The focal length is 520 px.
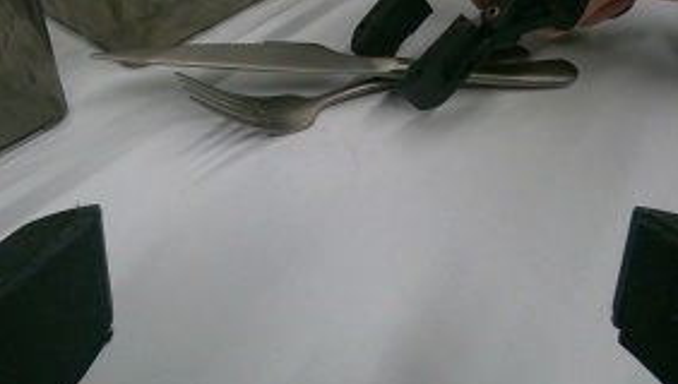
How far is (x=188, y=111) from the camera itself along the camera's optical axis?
0.218 meters

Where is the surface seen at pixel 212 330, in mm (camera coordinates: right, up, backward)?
(-39, -42, -157)

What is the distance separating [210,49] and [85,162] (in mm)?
68

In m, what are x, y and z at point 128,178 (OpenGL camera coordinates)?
(-0.078, 0.005, -0.190)

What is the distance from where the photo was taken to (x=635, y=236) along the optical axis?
82 millimetres

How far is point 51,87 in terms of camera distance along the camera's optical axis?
7.53 inches

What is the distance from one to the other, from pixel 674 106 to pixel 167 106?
0.828ft

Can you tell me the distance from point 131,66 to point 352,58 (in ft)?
0.330

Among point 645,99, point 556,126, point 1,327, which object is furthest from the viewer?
point 645,99

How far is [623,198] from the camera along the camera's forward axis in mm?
224

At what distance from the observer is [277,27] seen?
0.885 ft

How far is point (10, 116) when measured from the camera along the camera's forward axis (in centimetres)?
18.2

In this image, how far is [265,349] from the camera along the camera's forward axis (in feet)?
0.511

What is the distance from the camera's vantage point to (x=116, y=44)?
0.744ft

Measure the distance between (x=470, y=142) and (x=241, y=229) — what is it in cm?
11.0

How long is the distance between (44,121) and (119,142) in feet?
0.096

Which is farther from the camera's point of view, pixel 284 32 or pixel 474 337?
pixel 284 32

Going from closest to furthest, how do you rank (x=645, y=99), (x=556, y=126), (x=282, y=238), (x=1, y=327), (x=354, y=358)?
(x=1, y=327) → (x=354, y=358) → (x=282, y=238) → (x=556, y=126) → (x=645, y=99)

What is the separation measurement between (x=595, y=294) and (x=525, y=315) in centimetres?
3.1

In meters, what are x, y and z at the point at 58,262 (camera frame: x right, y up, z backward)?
(-0.040, -0.010, -0.073)

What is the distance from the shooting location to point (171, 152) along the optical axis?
0.662ft

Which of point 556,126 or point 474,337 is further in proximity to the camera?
point 556,126
